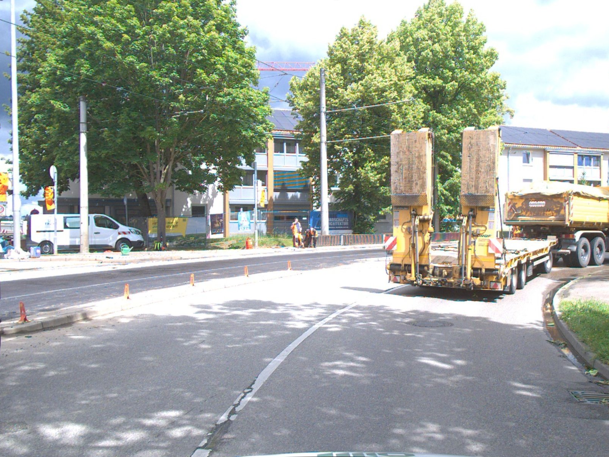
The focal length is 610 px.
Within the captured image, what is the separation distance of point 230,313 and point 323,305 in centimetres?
195

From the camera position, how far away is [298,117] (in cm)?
4391

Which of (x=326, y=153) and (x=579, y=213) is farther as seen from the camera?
(x=326, y=153)

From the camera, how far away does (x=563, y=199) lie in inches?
831

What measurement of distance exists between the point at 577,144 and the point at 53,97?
170 ft

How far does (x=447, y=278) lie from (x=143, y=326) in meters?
6.47

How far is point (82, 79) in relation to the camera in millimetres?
28670

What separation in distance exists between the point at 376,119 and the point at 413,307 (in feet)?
118

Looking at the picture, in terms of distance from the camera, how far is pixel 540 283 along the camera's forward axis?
54.3 ft

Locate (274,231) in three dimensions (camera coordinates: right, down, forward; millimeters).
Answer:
(-2416, 228, 49819)

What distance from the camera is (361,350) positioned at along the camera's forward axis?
7.62 metres

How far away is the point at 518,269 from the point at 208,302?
25.2 feet

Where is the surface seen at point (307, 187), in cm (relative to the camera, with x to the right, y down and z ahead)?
(29, -320, 5097)

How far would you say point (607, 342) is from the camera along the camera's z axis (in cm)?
725

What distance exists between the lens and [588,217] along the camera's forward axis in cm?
2234

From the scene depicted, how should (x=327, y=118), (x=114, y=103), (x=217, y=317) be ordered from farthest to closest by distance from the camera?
(x=327, y=118) → (x=114, y=103) → (x=217, y=317)

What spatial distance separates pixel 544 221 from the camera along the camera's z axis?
21.7 m

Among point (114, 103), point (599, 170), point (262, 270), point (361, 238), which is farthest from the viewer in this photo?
point (599, 170)

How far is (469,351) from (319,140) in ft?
106

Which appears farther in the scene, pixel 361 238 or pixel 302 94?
pixel 302 94

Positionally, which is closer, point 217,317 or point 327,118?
point 217,317

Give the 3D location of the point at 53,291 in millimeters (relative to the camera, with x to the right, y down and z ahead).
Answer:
(-5481, 1305, 13731)

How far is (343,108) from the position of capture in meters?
38.7
